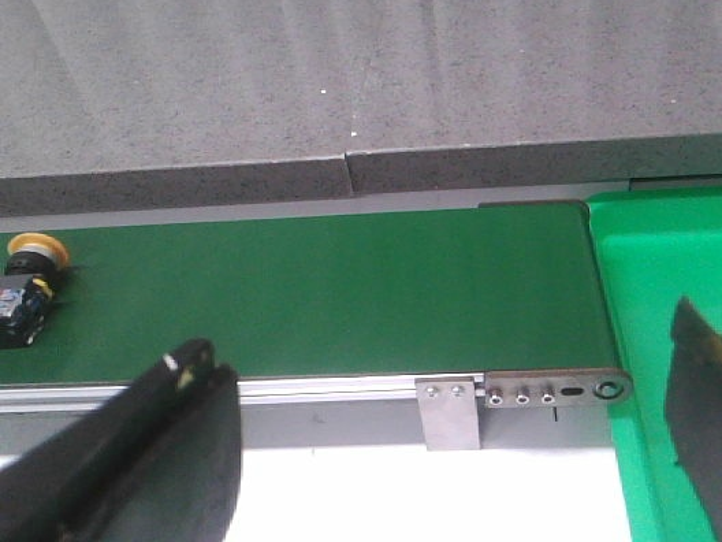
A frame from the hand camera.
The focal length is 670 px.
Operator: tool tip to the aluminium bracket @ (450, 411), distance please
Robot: 294 mm from the fingertips.
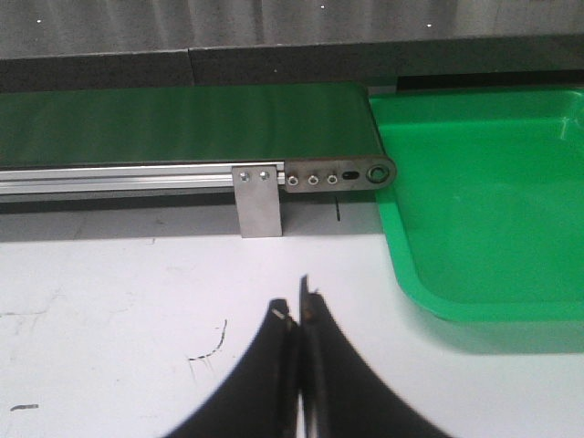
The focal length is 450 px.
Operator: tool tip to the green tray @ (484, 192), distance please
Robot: 337 mm from the fingertips.
